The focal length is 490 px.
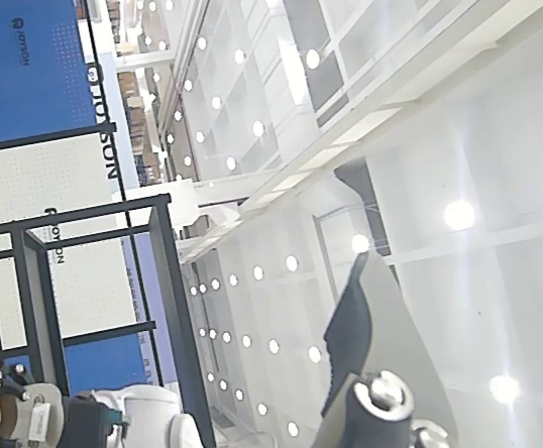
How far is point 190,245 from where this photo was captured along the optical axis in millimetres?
5747

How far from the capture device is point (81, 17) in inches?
136.44

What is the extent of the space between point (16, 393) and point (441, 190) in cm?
492.4

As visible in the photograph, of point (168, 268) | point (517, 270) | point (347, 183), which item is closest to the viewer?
point (168, 268)

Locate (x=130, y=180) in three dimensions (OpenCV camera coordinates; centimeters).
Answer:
(-101.4, -33.1, 348.6)

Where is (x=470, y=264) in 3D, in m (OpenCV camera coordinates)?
(1.717, 0.367, 4.912)

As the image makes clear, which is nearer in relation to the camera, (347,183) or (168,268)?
(168,268)

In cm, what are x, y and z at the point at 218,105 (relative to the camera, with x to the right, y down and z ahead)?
(-56.1, -129.7, 537.8)

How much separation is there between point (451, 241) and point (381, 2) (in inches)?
89.23

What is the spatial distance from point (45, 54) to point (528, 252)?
14.286 ft

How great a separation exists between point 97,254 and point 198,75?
9.267ft

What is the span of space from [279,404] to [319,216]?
2283 millimetres

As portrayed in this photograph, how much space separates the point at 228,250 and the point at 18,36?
3583 millimetres

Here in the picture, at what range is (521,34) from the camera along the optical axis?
16.686 feet

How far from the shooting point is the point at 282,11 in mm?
5009

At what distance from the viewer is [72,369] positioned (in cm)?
301.0

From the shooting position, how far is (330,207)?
577.9cm

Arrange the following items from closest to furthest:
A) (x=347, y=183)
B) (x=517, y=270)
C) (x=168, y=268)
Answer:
(x=168, y=268) < (x=517, y=270) < (x=347, y=183)

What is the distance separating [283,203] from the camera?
5.957 meters

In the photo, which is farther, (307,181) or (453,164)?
(307,181)

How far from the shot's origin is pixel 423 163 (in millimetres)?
5061

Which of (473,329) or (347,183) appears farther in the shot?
(347,183)

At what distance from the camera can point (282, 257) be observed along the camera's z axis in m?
5.909
